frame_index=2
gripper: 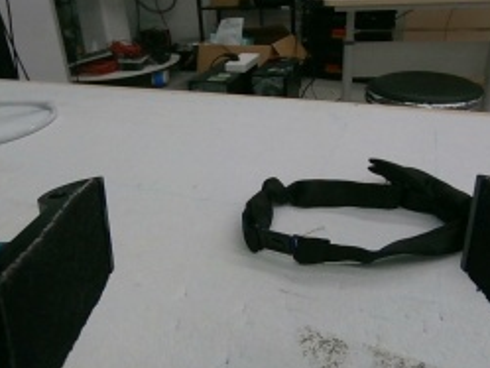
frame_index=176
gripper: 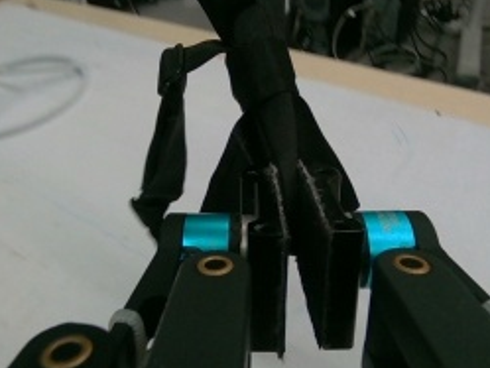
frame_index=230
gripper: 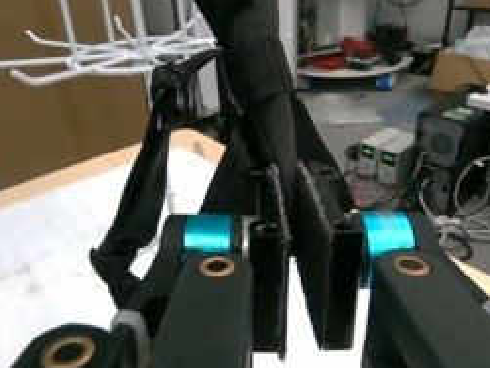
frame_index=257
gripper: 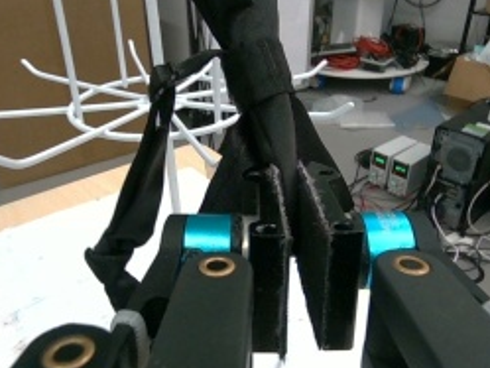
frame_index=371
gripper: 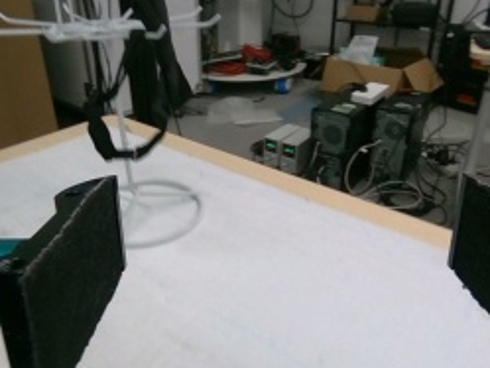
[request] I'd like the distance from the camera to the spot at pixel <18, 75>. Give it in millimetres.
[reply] 1902 mm.
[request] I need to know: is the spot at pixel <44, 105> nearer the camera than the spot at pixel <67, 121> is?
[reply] Yes.
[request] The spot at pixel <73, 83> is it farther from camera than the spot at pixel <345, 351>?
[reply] Yes.
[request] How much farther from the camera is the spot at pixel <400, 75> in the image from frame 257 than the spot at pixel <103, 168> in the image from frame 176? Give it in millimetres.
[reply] 2437 mm.
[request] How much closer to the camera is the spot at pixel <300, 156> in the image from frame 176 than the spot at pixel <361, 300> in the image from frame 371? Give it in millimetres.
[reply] 254 mm.
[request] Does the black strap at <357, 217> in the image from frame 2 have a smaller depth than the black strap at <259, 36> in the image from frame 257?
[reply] No.
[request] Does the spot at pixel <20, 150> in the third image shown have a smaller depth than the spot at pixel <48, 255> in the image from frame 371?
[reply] No.
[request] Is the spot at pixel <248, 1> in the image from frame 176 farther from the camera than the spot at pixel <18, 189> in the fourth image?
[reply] No.
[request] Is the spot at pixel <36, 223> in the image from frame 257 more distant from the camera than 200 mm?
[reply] Yes.
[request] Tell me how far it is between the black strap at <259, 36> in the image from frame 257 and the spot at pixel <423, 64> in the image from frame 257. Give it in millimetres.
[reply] 3122 mm.
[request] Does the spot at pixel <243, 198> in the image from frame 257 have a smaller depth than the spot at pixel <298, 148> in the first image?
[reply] Yes.
